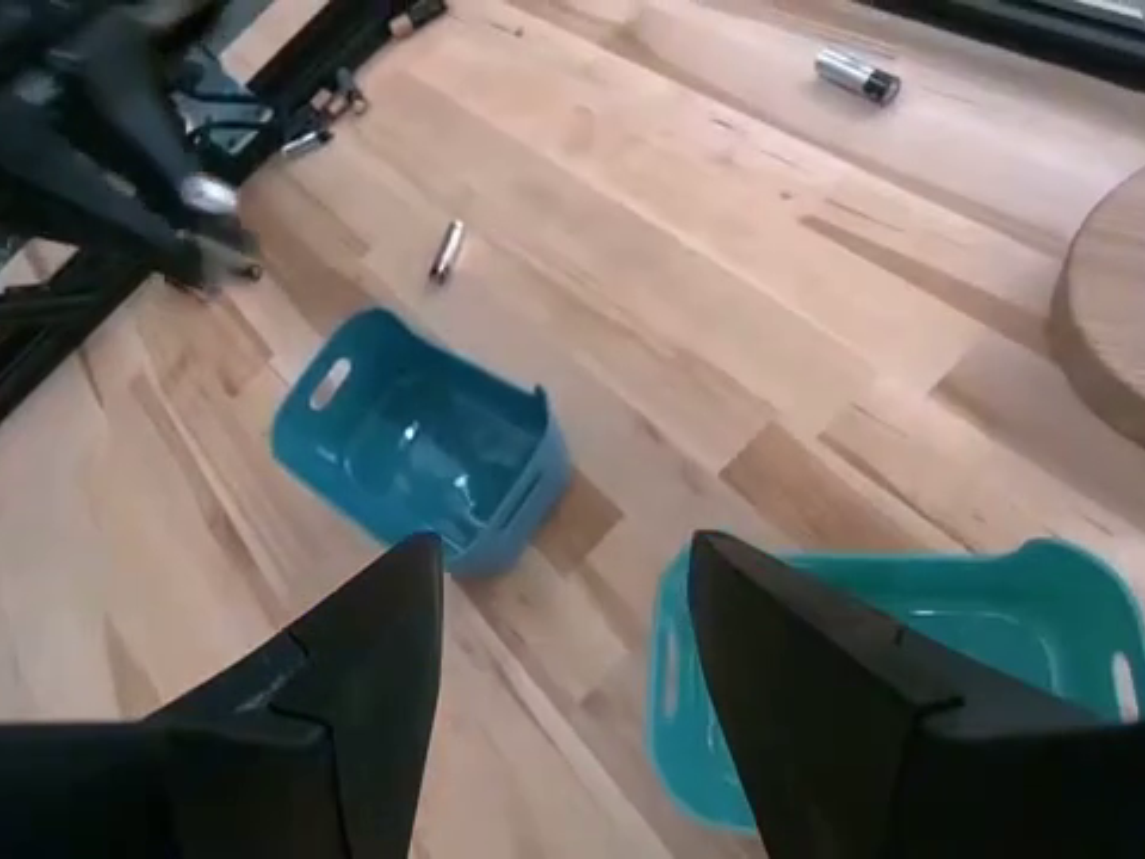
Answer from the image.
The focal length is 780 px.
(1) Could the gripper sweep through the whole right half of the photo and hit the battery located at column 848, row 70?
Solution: Yes
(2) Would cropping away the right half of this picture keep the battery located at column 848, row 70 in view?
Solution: No
